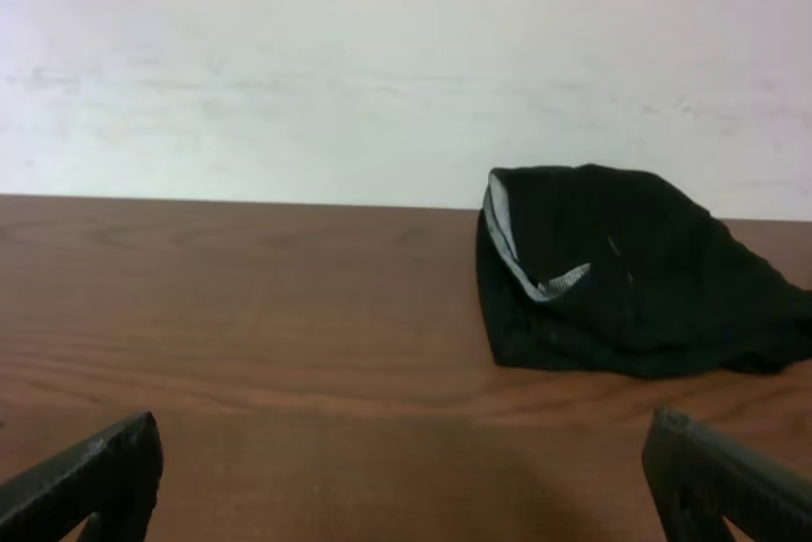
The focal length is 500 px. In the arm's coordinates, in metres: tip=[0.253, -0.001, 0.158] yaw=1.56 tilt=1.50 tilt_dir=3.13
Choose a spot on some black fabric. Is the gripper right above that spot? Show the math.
Black fabric: at (681, 306)
Going straight down, the gripper lands: below the picture
Gap right in the picture ≈ 0.227 m
Gap up in the picture ≈ 0.267 m
Picture right, in the arm's axes = (cos(yaw), sin(yaw)) = (cos(1.56), sin(1.56)) = (0.011, 1.000)
Picture up, in the arm's axes = (-sin(yaw), cos(yaw)) = (-1.000, 0.011)
Move = gap right · picture right + gap up · picture up = 0.227 · (0.011, 1.000) + 0.267 · (-1.000, 0.011) = (-0.265, 0.230) m
Target = tip + move = (0.253, -0.001) + (-0.265, 0.230) = (-0.012, 0.229) m
Distance to move = √((-0.265)² + 0.230²) = 0.351 m
Lined up (within 0.02 m)? 0.351 ≥ 0.02, so no
